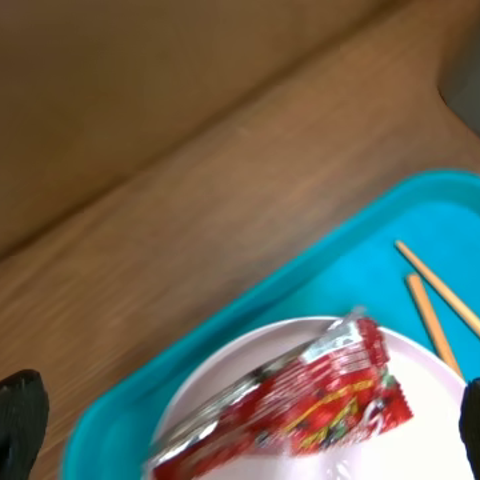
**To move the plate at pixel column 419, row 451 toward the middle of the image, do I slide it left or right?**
left

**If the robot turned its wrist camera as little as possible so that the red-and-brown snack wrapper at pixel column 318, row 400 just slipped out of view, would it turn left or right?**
left

